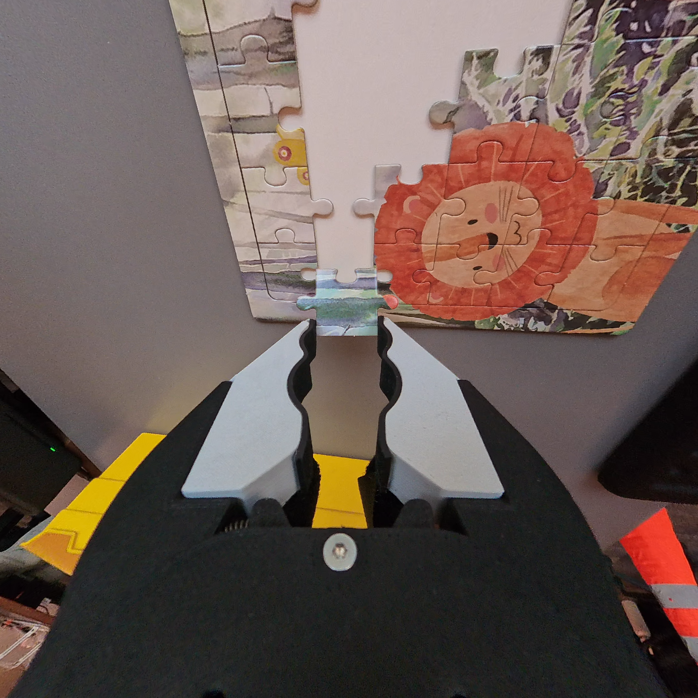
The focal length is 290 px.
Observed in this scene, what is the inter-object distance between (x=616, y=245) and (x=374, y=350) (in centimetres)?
13.1

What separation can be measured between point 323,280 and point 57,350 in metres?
0.228

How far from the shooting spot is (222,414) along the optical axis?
8.3 cm

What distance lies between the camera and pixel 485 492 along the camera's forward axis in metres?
0.063

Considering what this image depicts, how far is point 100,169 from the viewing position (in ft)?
0.468

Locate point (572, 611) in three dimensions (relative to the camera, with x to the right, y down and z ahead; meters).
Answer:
(0.035, 0.042, 0.047)

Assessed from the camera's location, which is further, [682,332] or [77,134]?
[682,332]

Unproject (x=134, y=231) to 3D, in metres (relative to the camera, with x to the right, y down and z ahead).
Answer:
(-0.117, -0.064, 0.160)

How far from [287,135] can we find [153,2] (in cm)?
5.9

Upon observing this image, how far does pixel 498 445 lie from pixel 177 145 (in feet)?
0.571

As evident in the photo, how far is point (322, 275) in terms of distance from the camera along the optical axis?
0.148m

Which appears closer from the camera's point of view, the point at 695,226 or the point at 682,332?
the point at 695,226

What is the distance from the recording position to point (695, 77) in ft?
0.334

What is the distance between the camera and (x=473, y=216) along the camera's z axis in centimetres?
13.6

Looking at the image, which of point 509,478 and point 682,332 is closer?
point 509,478

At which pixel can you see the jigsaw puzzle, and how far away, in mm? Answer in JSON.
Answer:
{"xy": [528, 211], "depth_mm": 133}

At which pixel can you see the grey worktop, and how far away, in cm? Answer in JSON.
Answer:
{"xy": [113, 227], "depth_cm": 16.0}

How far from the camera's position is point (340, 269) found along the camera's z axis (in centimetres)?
14.8

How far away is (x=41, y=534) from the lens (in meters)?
0.202
